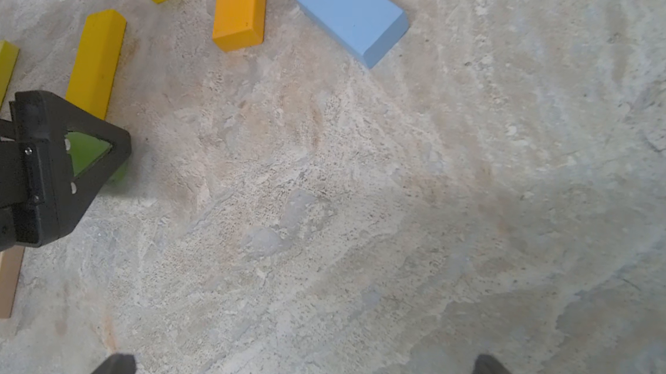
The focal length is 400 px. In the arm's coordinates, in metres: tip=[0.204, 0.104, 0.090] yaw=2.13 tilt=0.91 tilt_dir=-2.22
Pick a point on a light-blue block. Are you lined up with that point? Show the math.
Light-blue block: pixel (352, 11)
Where the gripper would land if lowered straight down: (384, 344)
Error right in the picture ≈ -0.001 m
Error up in the picture ≈ 0.145 m
Picture right, in the arm's axes = (cos(yaw), sin(yaw)) = (cos(2.13), sin(2.13)) = (-0.531, 0.848)
Picture up, in the arm's axes = (-sin(yaw), cos(yaw)) = (-0.848, -0.531)
Move = error right × picture right + error up × picture up = -0.001 × (-0.531, 0.848) + 0.145 × (-0.848, -0.531) = (-0.122, -0.078) m
Target = tip + move = (0.204, 0.104) + (-0.122, -0.078) = (0.082, 0.026) m
Length of the move = √((-0.122)² + (-0.078)²) = 0.145 m
Lined up (within 0.02 m)? 0.145 ≥ 0.02, so no
